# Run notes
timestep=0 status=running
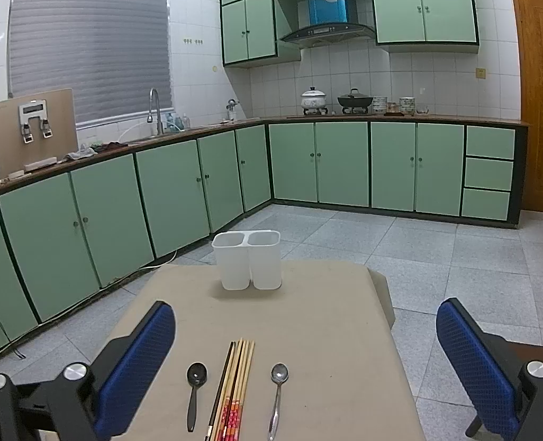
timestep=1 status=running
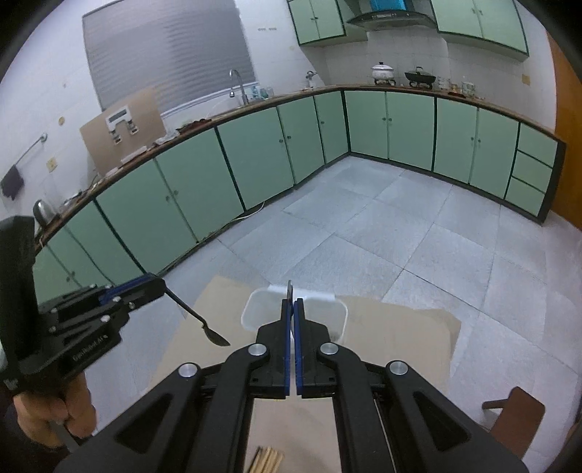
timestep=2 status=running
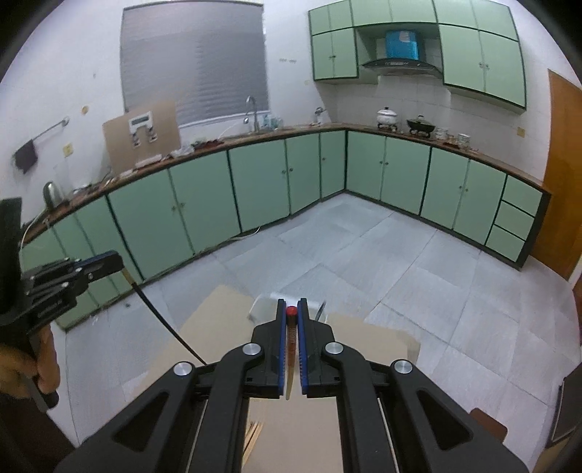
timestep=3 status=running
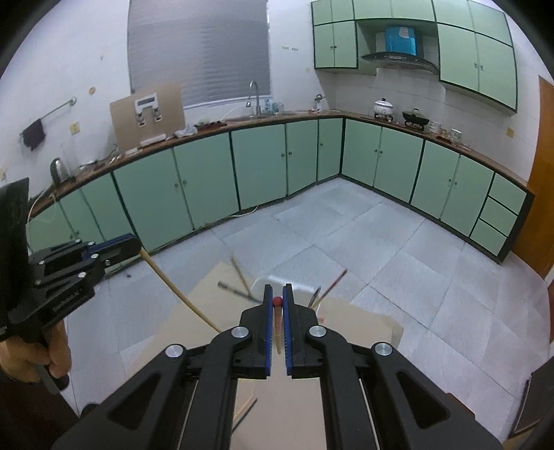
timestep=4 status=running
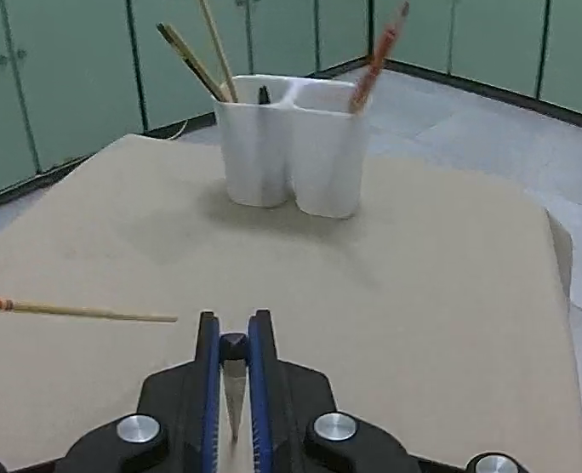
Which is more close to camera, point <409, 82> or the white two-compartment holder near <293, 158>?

white two-compartment holder near <293, 158>

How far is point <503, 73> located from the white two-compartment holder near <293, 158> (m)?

2.04

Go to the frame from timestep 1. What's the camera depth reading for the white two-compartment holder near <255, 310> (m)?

0.34

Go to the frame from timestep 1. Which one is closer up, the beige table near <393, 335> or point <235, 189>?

beige table near <393, 335>

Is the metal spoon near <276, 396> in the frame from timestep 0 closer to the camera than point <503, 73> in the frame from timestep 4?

yes

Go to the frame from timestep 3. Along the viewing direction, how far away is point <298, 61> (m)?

1.88

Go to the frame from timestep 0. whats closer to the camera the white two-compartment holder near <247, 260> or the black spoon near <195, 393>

black spoon

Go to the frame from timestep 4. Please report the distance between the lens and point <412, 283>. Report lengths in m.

0.46

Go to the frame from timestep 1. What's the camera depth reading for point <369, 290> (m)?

1.04

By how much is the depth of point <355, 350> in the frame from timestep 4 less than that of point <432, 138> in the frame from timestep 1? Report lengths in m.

1.06

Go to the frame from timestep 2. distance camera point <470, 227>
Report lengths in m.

1.52

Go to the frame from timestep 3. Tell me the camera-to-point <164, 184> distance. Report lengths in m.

1.30

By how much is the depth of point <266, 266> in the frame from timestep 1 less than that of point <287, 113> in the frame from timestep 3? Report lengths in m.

0.61

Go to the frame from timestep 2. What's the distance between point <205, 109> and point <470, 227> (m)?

2.60

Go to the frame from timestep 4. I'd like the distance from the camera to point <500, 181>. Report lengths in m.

0.60

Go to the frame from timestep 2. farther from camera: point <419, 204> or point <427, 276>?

point <419, 204>

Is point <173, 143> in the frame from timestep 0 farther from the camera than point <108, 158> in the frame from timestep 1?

yes

